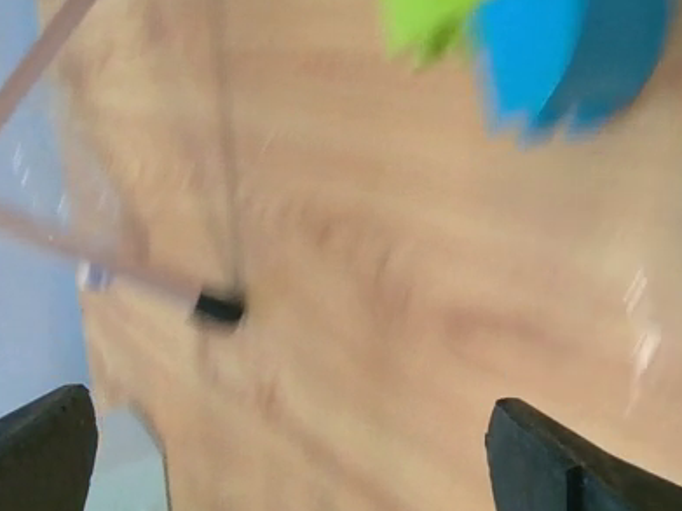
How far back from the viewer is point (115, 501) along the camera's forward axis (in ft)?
1.875

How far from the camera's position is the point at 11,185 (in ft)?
2.293

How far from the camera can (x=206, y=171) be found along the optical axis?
0.413 m

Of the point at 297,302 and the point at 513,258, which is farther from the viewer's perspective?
the point at 297,302

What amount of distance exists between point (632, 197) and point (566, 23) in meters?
0.053

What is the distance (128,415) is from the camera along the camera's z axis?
0.608m

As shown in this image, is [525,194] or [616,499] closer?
[616,499]

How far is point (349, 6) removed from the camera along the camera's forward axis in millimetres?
279

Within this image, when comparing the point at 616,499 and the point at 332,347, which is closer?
the point at 616,499

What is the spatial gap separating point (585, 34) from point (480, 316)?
10.6 cm

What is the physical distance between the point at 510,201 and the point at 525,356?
48 mm

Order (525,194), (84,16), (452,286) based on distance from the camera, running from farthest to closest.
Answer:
(84,16) → (452,286) → (525,194)

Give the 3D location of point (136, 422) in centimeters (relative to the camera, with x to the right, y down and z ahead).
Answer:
(-16.6, 13.7, 59.6)

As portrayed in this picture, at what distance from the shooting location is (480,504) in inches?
10.19

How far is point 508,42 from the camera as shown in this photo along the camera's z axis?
6.89 inches

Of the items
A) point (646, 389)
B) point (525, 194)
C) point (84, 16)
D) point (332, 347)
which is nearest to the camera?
point (646, 389)

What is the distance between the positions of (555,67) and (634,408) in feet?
0.308

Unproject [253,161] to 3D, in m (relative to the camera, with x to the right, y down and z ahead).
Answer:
(-0.042, -0.045, 0.365)

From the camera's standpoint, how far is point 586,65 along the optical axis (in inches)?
6.51

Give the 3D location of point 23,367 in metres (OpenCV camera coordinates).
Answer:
(-0.324, 0.114, 0.747)

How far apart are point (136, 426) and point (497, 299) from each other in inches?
17.07

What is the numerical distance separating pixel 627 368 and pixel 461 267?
0.067 meters

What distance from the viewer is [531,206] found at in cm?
22.0
